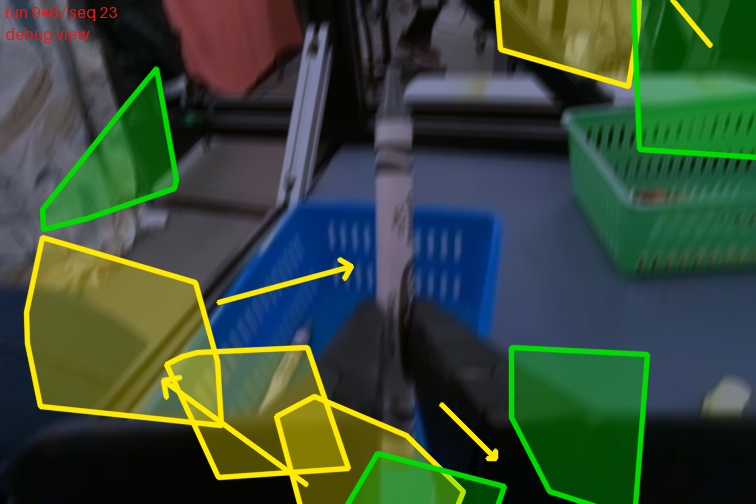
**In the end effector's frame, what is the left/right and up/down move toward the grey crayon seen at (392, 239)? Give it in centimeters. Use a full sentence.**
In the plane normal to the approach direction, the tool must move to align with the grey crayon seen at (392, 239) by 0.2 centimetres left and 2.2 centimetres up.

